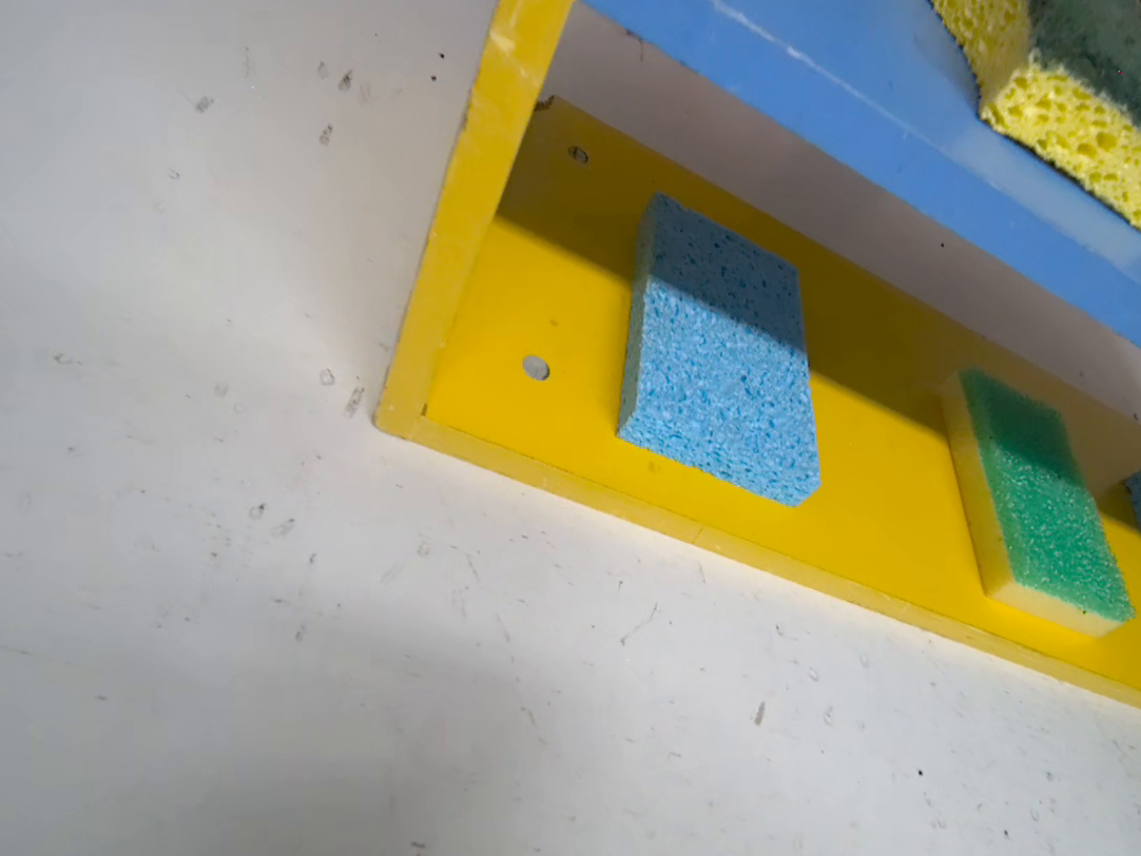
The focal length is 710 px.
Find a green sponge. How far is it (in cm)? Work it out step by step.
Position in the image: (1037, 527)
Endpoints: (977, 371), (1069, 629)
Size in the image = sqrt((1069 - 977)**2 + (629 - 371)**2) = 274 px
True size ~ 11.9 cm
Depth = focal length * true size / size in the image = 710 * 11.9 / 274 = 30.8 cm
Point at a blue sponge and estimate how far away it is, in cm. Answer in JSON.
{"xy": [714, 395], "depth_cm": 25.6}
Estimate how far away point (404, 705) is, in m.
0.183
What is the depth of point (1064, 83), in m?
0.154
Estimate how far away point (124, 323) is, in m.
0.198
